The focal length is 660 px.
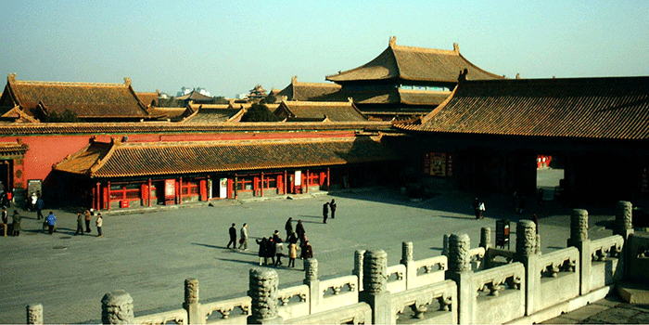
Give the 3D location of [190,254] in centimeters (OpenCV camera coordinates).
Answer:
(-520, 358, 2577)

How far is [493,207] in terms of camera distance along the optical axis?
3809cm

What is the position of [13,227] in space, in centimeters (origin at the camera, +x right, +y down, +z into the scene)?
(-1363, 286, 2911)

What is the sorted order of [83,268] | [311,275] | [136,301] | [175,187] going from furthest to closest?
1. [175,187]
2. [83,268]
3. [136,301]
4. [311,275]

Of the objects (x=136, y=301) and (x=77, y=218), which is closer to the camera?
(x=136, y=301)

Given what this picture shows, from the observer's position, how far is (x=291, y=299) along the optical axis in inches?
695

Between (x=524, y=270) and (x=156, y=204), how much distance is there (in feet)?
89.1

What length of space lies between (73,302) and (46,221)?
1152 cm

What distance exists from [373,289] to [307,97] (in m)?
67.9

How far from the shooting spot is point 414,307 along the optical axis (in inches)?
469

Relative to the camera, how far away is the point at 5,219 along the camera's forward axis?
1181 inches

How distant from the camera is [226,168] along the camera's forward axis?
3919cm

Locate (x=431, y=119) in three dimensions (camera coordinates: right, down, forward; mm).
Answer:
(7300, -2939, 45281)

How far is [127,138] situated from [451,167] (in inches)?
818

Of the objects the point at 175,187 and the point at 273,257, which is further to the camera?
the point at 175,187

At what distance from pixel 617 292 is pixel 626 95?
2372 cm

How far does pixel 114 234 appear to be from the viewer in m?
29.9

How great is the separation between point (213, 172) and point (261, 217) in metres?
6.06

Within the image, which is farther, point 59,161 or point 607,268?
point 59,161

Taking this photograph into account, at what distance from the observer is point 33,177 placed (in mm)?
38281

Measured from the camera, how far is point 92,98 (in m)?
57.0

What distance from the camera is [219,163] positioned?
3950cm

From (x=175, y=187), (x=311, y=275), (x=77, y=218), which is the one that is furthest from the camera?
(x=175, y=187)
